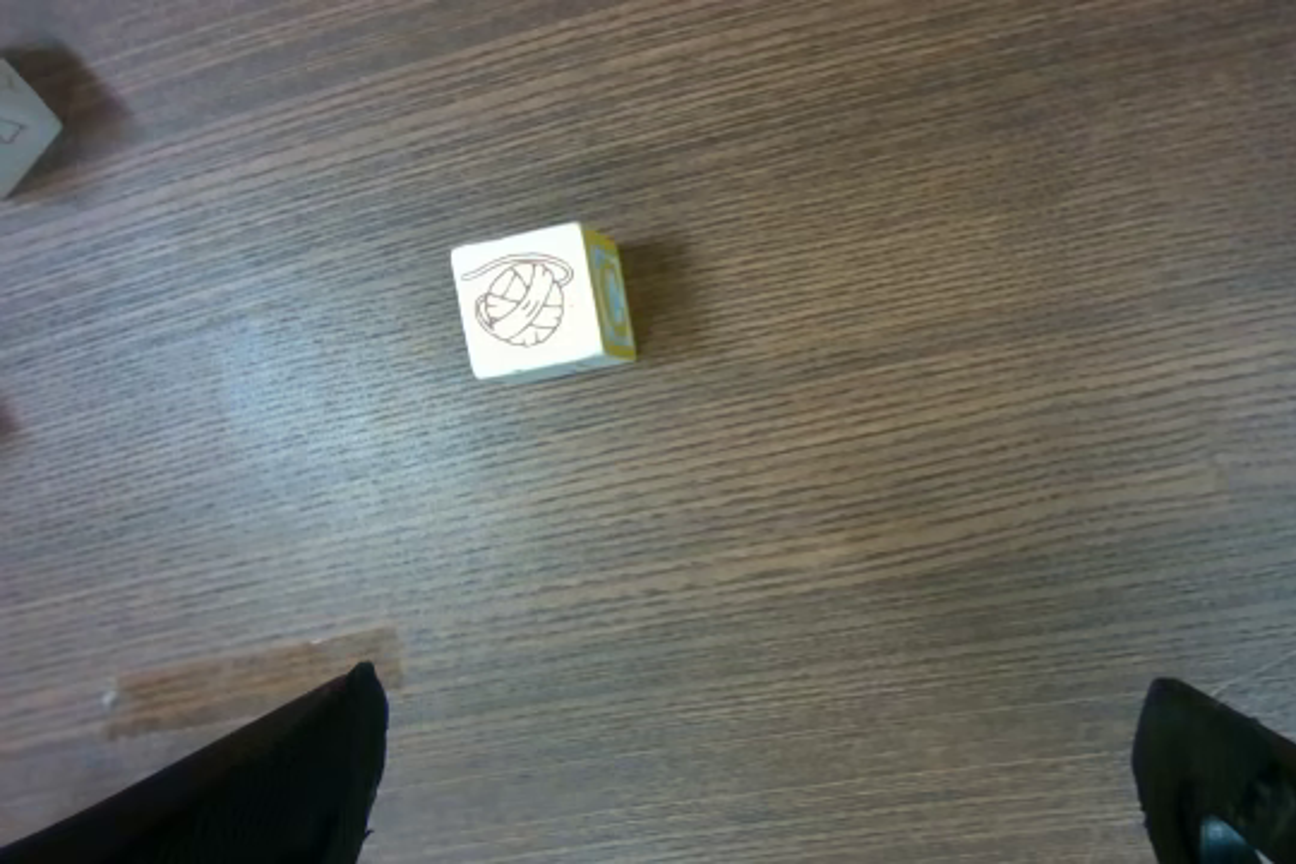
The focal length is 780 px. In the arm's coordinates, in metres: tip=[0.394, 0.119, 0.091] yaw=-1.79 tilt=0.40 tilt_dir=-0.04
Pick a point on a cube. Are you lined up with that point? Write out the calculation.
Cube: pixel (541, 277)
Spot straight below the gripper: (792, 556)
Gap right in the image ≈ -0.054 m
Gap up in the image ≈ 0.065 m
Image right, in the arm's axes = (cos(yaw), sin(yaw)) = (cos(-1.79), sin(-1.79)) = (-0.217, -0.976)
Image up, in the arm's axes = (-sin(yaw), cos(yaw)) = (0.976, -0.217)
Move = gap right × image right + gap up × image up = -0.054 × (-0.217, -0.976) + 0.065 × (0.976, -0.217) = (0.075, 0.039) m
Goal = tip + move = (0.394, 0.119) + (0.075, 0.039) = (0.469, 0.158) m
Distance to move = √(0.075² + 0.039²) = 0.085 m
Lined up (within 0.02 m)? 0.085 ≥ 0.02, so no
